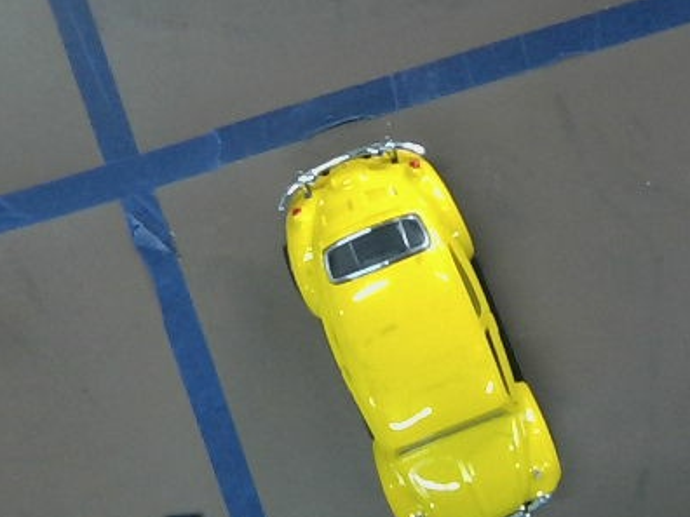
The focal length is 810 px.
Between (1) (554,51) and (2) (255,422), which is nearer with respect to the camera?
(1) (554,51)

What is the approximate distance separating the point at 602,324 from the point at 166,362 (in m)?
0.13

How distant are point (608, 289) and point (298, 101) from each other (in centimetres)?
10.3

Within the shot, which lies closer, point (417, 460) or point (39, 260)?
point (417, 460)

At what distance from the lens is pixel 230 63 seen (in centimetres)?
22.1

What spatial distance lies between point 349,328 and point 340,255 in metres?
0.02

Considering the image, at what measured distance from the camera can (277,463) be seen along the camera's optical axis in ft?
0.79

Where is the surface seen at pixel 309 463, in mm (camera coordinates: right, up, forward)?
(-10, -61, 241)

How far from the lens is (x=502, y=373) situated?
20.7 cm

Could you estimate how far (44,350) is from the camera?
23.8cm

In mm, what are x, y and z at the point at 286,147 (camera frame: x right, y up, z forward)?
(-16, 31, 225)

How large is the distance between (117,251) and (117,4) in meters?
0.07

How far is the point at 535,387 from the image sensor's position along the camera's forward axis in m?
0.23

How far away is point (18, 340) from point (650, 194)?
0.18m

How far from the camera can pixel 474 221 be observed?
8.91 inches

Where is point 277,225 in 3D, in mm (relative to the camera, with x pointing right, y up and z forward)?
(-19, 9, 229)

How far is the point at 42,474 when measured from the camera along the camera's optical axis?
0.803 ft

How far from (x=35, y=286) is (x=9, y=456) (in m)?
0.05

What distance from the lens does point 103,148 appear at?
0.745 ft

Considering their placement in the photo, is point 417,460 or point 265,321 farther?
point 265,321

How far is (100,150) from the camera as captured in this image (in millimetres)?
227
